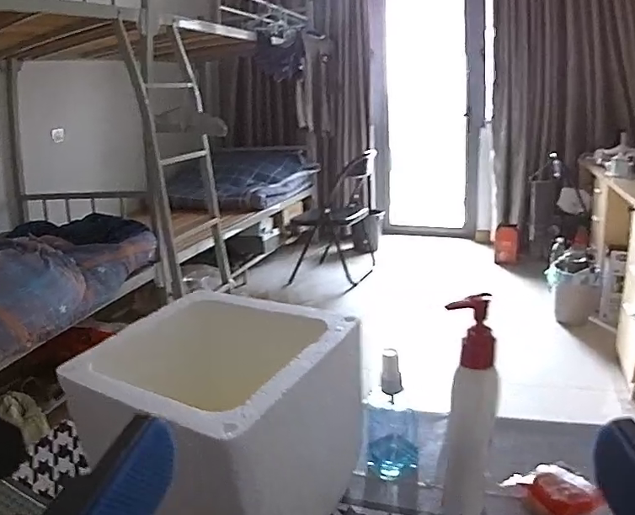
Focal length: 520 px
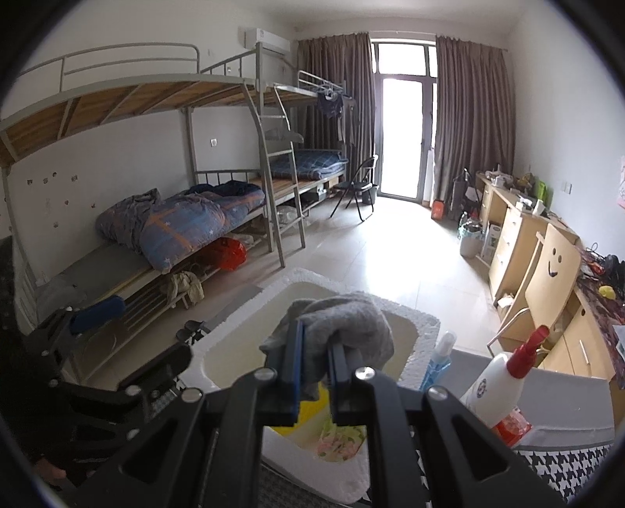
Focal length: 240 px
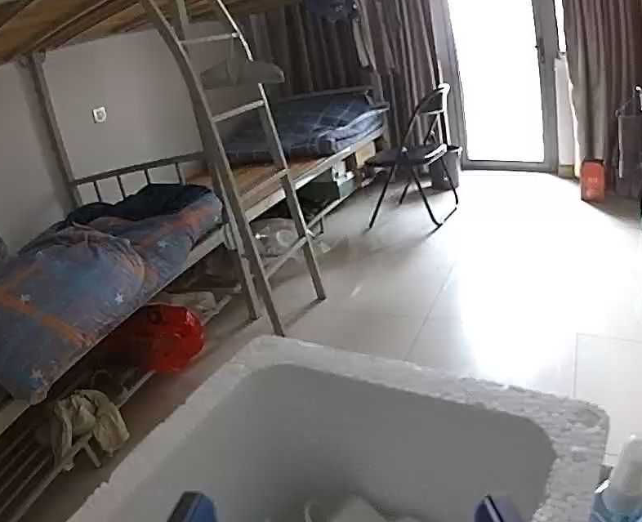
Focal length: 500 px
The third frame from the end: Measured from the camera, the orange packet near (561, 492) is 0.36 metres away.
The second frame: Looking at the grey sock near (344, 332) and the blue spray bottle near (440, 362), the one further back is the blue spray bottle.
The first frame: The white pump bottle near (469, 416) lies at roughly 0.34 metres from the camera.
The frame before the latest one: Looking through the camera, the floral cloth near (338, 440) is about 0.20 metres away.
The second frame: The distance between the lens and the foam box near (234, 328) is 0.20 metres.
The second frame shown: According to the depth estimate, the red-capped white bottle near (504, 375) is 0.15 metres from the camera.
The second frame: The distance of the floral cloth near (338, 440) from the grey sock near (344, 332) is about 0.17 metres.
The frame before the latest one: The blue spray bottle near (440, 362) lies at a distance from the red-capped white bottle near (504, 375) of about 0.09 metres.
